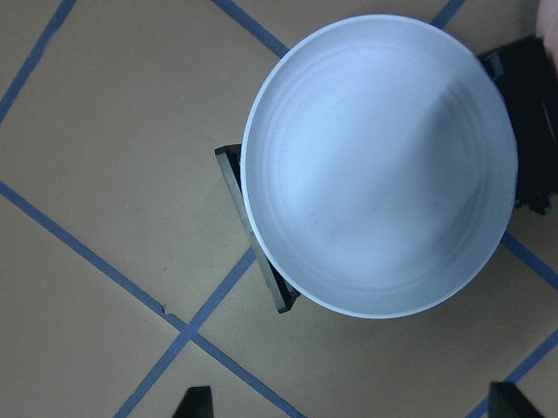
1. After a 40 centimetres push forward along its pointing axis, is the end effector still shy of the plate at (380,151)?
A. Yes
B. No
B. No
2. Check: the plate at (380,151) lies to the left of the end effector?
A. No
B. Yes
A. No
